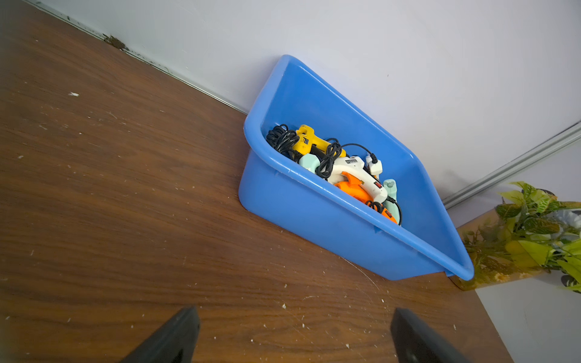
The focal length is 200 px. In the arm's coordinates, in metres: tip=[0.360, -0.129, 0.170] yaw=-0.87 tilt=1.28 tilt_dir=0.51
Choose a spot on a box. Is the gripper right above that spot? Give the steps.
Box: at (315, 216)
Spot straight below the gripper: (203, 355)
Error right in the picture ~ 0.087 m
Error up in the picture ~ 0.137 m
Picture right, in the arm's axes = (cos(yaw), sin(yaw)) = (cos(-0.87), sin(-0.87)) = (0.645, -0.764)
Picture up, in the arm's axes = (-sin(yaw), cos(yaw)) = (0.764, 0.645)
Move = error right * picture right + error up * picture up = 0.087 * (0.645, -0.764) + 0.137 * (0.764, 0.645) = (0.161, 0.022) m
Goal = tip + move = (0.360, -0.129) + (0.161, 0.022) = (0.521, -0.107) m
Length of the move = sqrt(0.161**2 + 0.022**2) = 0.162 m
Lined up (within 0.02 m)? 0.162 >= 0.02, so no
